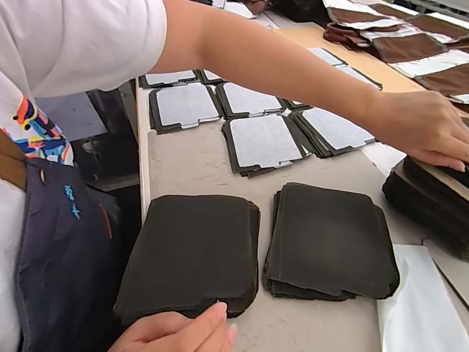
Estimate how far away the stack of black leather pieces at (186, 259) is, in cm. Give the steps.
Opposite edges: (120, 282), (258, 282)
Real size ≈ 16.5 cm
Size in the image = 258 − 120 = 138 px
Focal length ≈ 250 px
Depth = focal length × real size ÷ size in the image = 250 × 16.5 ÷ 138 = 29.9 cm
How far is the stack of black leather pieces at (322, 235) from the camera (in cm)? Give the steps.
Opposite edges: (262, 276), (399, 276)
Real size ≈ 17.6 cm
Size in the image = 399 − 262 = 137 px
Depth = focal length × real size ÷ size in the image = 250 × 17.6 ÷ 137 = 32.1 cm
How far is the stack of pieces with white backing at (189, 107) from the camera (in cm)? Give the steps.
Opposite edges: (149, 114), (217, 102)
Real size ≈ 14.6 cm
Size in the image = √((217 − 149)² + (114 − 102)²) = 69 px
Depth = focal length × real size ÷ size in the image = 250 × 14.6 ÷ 69 = 52.9 cm
